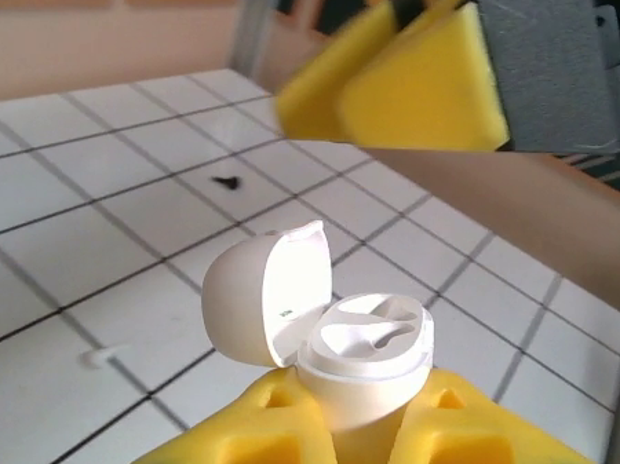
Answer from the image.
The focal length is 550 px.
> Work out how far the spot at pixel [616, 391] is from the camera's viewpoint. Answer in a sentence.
From the viewpoint of this photo, the spot at pixel [616, 391] is 53.5 centimetres away.
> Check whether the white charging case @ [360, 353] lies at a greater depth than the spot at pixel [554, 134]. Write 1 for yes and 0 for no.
0
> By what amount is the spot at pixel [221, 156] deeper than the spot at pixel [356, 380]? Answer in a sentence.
Along the viewing axis, the spot at pixel [221, 156] lies beyond the spot at pixel [356, 380] by 58.8 centimetres.
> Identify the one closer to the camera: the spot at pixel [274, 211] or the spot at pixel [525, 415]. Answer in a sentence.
Comparing the spot at pixel [274, 211] and the spot at pixel [525, 415], the smaller distance from the camera belongs to the spot at pixel [525, 415].
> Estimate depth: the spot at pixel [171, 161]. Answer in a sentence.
From the look of it, the spot at pixel [171, 161] is 62.4 centimetres from the camera.
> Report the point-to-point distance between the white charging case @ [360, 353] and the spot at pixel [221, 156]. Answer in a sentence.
In the real scene, the white charging case @ [360, 353] and the spot at pixel [221, 156] are separated by 60.0 centimetres, point to point.
